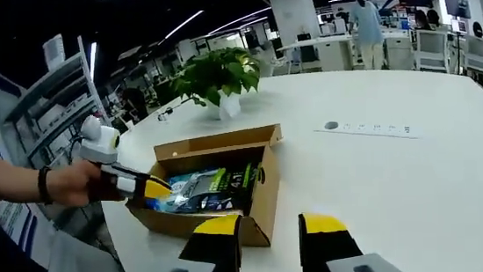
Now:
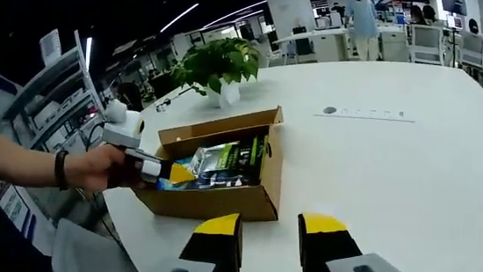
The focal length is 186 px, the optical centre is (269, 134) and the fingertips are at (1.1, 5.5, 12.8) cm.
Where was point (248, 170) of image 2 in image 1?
[240, 193]
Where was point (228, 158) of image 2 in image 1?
[220, 182]
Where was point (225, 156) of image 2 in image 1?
[217, 180]
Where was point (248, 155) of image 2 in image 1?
[241, 179]
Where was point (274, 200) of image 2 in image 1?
[266, 227]
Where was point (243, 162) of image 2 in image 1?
[236, 185]
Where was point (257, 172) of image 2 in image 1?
[249, 195]
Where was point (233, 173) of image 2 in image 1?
[224, 196]
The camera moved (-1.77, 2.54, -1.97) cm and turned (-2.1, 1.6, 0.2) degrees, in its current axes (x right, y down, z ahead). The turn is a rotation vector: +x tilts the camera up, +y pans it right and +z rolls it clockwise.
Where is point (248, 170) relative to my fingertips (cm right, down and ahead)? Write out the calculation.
In image 1: (240, 193)
Lens distortion: too large to triangulate
Depth by eye ~ 29.2 cm
Right of the camera = (x - centre x) * depth / focal length = (248 - 269) * 29.2 / 186 = -3.3 cm
Down from the camera = (y - centre y) * depth / focal length = (170 - 134) * 29.2 / 186 = 5.7 cm
Offset = (right, down, depth) - fingertips = (-3.3, 5.7, 29.2) - (1.1, 5.5, 12.8) = (-4.4, 0.2, 16.4) cm
Between the fingers? no
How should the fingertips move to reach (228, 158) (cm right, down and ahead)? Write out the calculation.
In image 1: (220, 182)
Lens distortion: too large to triangulate
Depth by eye ~ 33.1 cm
Right of the camera ~ -7.4 cm
Down from the camera ~ 4.5 cm
Offset = (right, down, depth) - fingertips = (-7.4, 4.5, 33.1) - (1.1, 5.5, 12.8) = (-8.5, -1.0, 20.3) cm
Between the fingers? no
